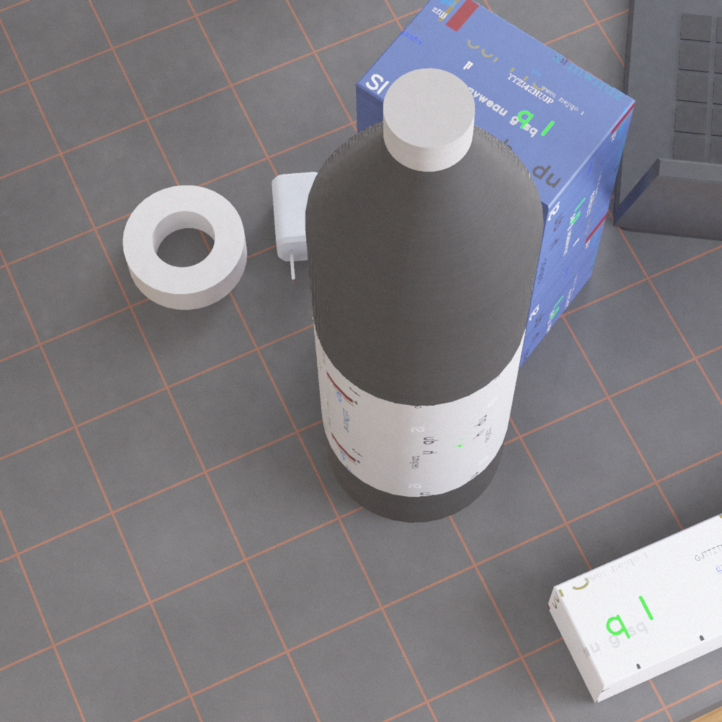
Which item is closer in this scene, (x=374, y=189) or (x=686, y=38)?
(x=374, y=189)

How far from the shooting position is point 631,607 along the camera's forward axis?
0.783m

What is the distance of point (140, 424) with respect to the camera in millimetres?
858

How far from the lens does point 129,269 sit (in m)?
0.881

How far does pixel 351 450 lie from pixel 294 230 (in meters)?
0.144

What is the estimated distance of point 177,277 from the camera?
0.868 metres

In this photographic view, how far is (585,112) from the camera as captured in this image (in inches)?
28.55

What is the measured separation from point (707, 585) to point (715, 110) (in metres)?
0.265

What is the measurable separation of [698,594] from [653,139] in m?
0.251

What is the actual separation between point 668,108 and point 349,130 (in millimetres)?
168

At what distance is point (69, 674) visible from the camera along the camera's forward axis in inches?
31.91

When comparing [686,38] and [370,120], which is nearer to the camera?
[370,120]

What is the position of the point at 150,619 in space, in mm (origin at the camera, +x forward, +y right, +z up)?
(820, -99, -122)

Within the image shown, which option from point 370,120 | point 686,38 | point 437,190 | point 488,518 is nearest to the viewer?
point 437,190

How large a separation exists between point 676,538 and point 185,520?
0.766ft

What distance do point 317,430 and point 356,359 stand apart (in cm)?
18.9

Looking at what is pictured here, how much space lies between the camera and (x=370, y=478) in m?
0.793

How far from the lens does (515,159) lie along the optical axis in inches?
25.06

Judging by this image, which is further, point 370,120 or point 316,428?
point 316,428

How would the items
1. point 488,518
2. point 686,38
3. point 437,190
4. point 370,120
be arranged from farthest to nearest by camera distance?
point 686,38, point 488,518, point 370,120, point 437,190

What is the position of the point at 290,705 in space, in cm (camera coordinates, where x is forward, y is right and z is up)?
(80.4, -3.3, -16.0)

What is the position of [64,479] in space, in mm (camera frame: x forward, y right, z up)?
(848, -145, -58)

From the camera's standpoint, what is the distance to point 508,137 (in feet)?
2.366
